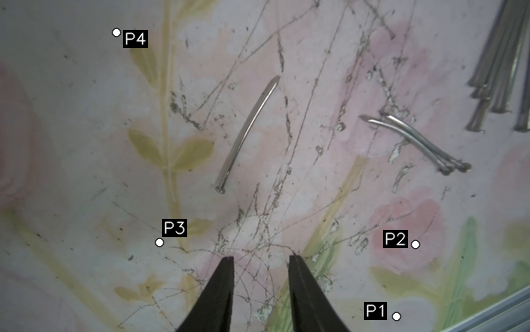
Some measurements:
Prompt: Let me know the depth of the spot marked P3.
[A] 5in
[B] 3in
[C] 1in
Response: A

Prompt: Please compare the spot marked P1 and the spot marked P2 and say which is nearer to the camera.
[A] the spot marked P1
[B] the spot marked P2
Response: B

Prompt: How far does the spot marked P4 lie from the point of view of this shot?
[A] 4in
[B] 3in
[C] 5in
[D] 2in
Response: A

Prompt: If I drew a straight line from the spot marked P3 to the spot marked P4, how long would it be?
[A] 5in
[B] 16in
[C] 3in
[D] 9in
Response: A

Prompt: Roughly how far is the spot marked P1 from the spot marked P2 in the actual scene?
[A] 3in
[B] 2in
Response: A

